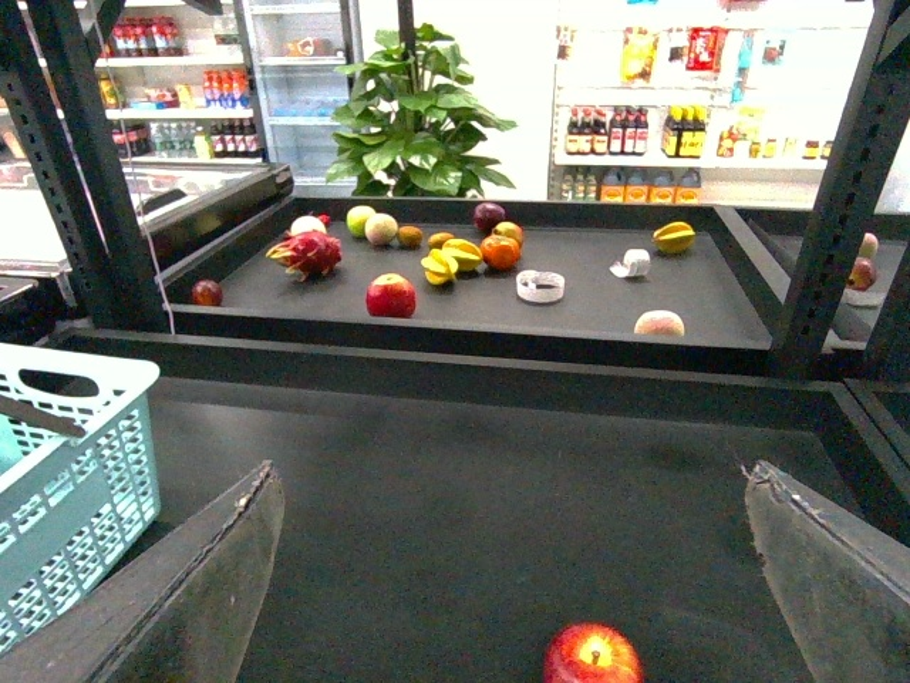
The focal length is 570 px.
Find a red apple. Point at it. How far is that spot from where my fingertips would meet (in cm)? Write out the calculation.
Where the fingertips would meet: at (500, 476), depth ≈ 10.0 cm
Red apple: at (593, 656), depth ≈ 45.4 cm
Forward = object depth - fingertip depth = 45.4 - 10.0 = 35.4 cm
Right of the fingertips ≈ 10.3 cm
Down from the fingertips ≈ 22.6 cm
Distance = sqrt(forward^2 + right^2 + down^2) = sqrt(35.4^2 + 10.3^2 + 22.6^2) = 43.2 cm
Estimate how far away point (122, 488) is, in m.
0.575
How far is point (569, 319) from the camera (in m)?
1.071
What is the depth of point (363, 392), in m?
0.875
